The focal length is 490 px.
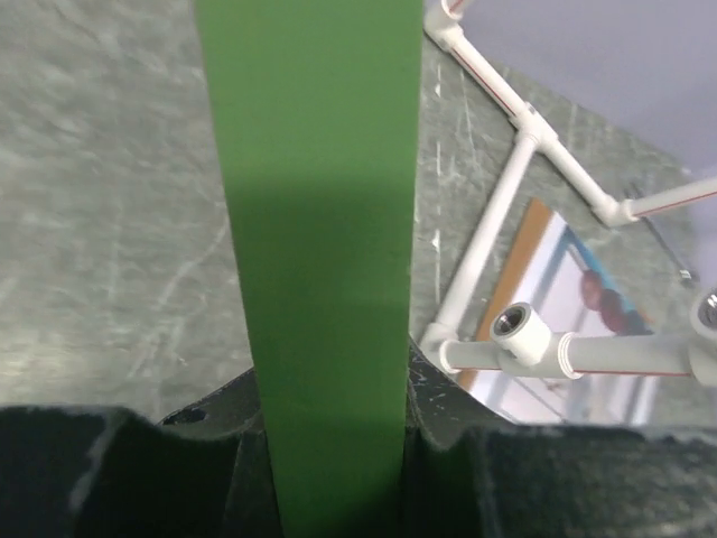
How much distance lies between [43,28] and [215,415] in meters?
0.429

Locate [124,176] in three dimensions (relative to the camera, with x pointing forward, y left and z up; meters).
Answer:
(0.388, 0.184, 0.073)

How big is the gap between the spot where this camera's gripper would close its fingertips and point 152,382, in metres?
0.277

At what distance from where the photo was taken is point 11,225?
0.345 meters

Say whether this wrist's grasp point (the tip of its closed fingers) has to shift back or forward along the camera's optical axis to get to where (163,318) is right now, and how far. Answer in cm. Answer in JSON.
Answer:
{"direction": "forward", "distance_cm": 23.2}

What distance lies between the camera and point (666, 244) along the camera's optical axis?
2.625 ft

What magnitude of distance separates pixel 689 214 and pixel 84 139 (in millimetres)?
962

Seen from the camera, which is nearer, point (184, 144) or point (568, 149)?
point (184, 144)

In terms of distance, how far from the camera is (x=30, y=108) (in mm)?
365

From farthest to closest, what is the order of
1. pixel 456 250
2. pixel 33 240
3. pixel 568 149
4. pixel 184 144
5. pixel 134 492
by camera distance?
1. pixel 568 149
2. pixel 456 250
3. pixel 184 144
4. pixel 33 240
5. pixel 134 492

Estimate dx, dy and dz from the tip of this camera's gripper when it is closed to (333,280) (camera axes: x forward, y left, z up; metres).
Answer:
(-0.089, 0.003, 0.017)

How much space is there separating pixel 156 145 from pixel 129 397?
0.202m

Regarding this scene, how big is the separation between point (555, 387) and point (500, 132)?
13.17 inches

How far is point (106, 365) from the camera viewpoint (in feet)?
1.170

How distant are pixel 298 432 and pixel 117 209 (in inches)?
14.37

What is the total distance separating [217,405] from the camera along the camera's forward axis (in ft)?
0.271

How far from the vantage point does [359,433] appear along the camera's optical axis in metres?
0.072

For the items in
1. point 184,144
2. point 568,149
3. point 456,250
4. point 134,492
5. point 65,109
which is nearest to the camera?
point 134,492

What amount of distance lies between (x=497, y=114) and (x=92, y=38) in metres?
0.471

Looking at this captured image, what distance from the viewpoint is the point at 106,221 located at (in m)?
0.376

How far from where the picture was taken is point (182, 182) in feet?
1.347

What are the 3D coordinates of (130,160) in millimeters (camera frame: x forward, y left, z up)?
(394, 182, 87)

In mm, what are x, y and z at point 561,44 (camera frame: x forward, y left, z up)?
(635, -273, 301)

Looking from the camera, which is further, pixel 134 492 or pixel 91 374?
pixel 91 374

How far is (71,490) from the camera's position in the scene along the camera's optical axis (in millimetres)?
32

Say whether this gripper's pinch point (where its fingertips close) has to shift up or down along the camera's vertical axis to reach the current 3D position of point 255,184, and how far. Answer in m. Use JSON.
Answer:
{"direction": "up", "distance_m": 0.028}

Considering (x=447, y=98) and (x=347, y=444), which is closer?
(x=347, y=444)
